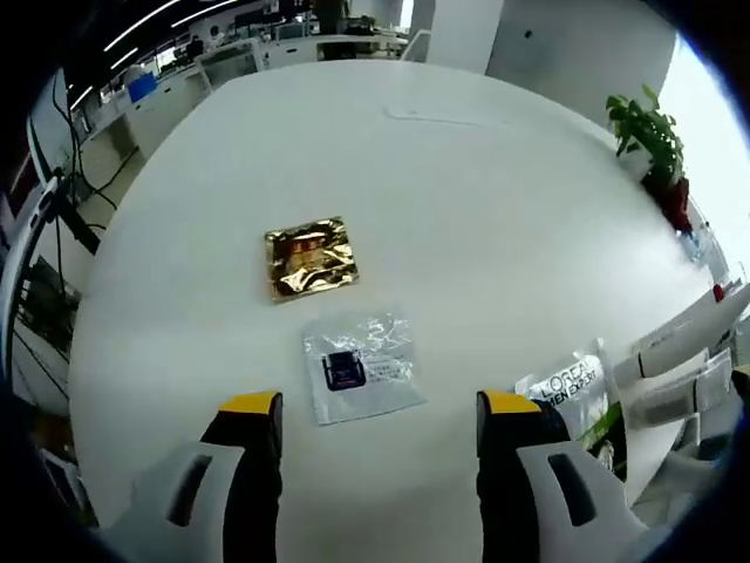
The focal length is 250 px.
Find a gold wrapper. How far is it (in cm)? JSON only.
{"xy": [311, 258], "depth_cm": 17.3}
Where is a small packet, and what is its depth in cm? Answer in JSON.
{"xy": [358, 354], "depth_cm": 14.2}
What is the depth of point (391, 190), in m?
0.216
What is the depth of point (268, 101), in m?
0.348
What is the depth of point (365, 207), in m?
0.203
